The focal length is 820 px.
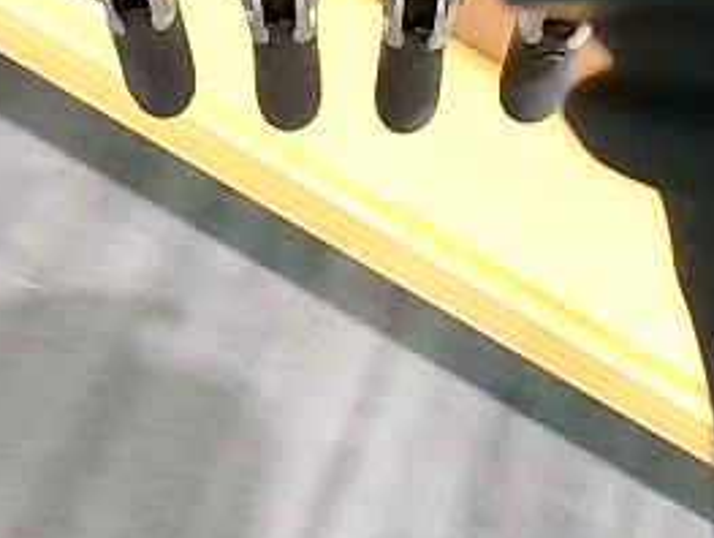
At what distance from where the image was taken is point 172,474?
567 millimetres

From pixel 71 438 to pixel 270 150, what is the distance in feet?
0.801

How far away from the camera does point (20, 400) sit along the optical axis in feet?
1.796

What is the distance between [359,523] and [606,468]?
0.224 m

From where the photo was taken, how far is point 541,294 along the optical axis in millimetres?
497

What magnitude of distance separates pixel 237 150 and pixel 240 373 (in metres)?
0.192

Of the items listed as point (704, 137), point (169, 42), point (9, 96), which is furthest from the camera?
point (9, 96)

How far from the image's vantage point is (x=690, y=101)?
0.059 metres

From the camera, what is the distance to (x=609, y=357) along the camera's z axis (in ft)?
1.676

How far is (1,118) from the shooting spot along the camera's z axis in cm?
59.9

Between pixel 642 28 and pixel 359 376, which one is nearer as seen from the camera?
pixel 642 28

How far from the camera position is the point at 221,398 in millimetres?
594

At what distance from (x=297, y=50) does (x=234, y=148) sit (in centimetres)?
32.1

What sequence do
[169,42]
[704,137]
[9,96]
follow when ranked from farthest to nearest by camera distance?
[9,96] > [169,42] > [704,137]

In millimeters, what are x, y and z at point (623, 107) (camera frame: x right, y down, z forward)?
(21, -13, 64)

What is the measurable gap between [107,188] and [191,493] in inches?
9.10

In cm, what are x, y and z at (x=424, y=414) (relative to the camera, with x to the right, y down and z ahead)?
(5.2, 11.4, 64.3)

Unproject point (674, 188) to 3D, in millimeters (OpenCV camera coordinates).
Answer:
(24, -6, 62)

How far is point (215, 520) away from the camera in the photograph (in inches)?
22.32

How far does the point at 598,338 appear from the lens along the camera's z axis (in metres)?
0.505

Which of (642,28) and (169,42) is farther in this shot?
(169,42)

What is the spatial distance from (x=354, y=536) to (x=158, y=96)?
0.489 meters
